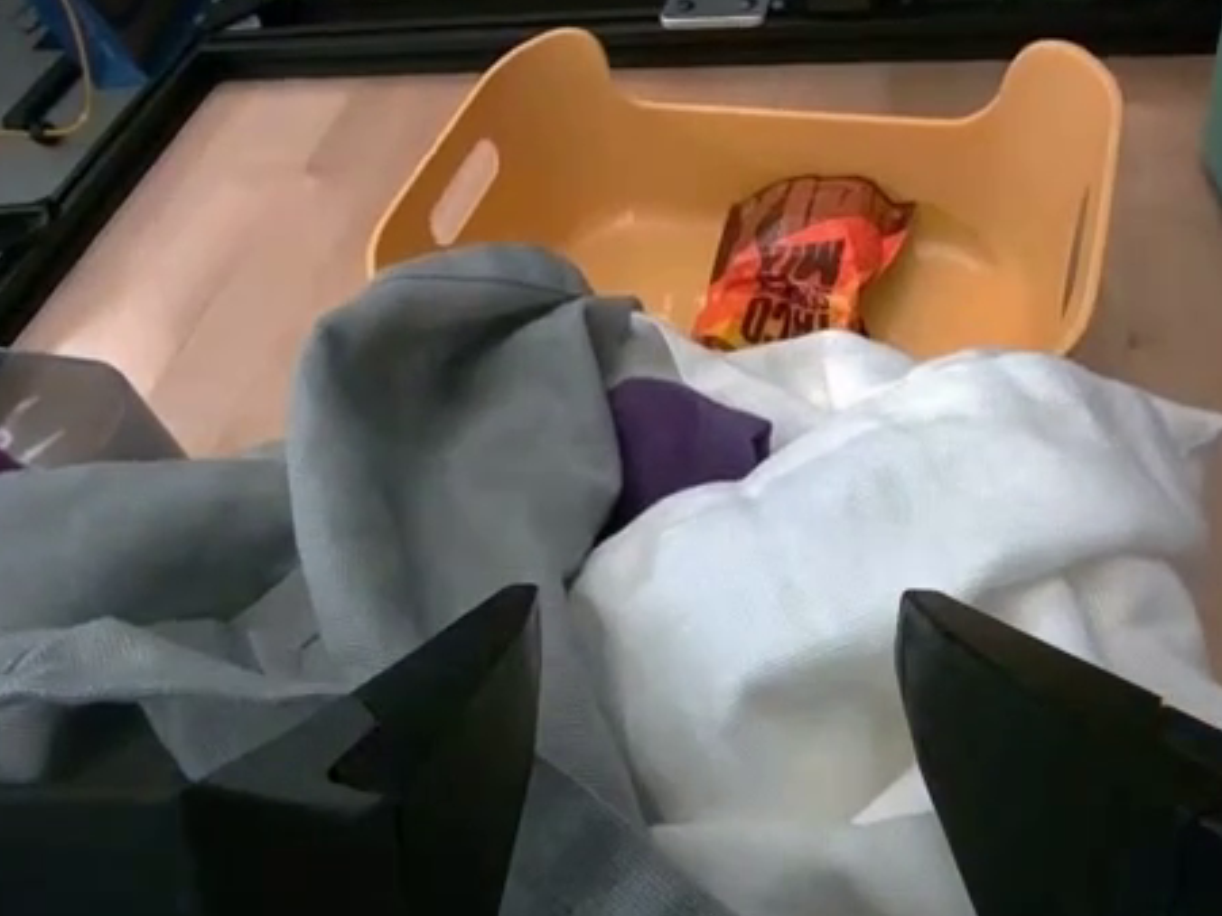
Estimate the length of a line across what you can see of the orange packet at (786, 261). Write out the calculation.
Physical size ≈ 6.4 cm
Edge pixels: (713, 261), (892, 261)
Size in pixels = 892 - 713 = 179 px
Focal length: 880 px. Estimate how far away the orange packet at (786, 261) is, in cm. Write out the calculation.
Distance = focal length · physical size / size in pixels = 880 · 6.4 / 179 = 31.5 cm
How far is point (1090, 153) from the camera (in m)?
0.250
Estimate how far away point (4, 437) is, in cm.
30.1
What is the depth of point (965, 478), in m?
0.141
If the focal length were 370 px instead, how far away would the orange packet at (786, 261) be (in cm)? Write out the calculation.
Distance = focal length · physical size / size in pixels = 370 · 6.4 / 179 = 13.2 cm
